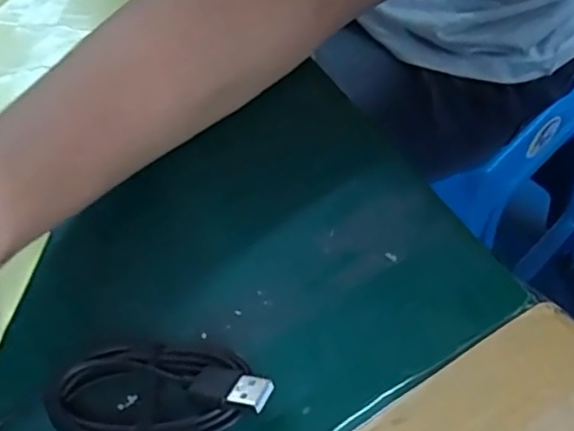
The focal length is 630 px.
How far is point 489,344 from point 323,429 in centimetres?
7.2

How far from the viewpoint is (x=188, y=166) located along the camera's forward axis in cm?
30.0

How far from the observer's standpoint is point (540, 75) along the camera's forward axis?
0.49 metres

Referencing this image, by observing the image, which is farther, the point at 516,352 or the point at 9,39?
the point at 9,39

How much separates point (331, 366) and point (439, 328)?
46 mm

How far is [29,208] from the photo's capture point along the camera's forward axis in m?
0.25

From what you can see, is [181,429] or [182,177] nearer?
[181,429]

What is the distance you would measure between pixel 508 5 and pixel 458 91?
0.07 m

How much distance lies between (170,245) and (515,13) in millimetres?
318

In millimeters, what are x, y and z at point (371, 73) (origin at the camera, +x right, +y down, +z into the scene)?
(63, -105, 464)

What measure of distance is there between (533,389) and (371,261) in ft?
0.27

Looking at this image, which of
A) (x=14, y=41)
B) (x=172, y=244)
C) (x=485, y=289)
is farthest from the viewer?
(x=14, y=41)

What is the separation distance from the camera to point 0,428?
246 mm

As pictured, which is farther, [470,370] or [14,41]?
[14,41]

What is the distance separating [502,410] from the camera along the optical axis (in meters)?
0.23

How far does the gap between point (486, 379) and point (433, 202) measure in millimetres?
82

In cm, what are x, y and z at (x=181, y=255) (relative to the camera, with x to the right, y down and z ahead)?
(-4.6, 1.7, 27.9)

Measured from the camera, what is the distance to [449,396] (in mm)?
231

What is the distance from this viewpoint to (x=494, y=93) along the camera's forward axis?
47.4 centimetres

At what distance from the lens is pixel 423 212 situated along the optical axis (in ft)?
0.90

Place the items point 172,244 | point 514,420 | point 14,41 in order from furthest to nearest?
point 14,41 > point 172,244 > point 514,420

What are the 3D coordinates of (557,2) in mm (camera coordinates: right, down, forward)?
(199, -157, 449)

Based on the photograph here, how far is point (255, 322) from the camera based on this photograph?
25.9 cm
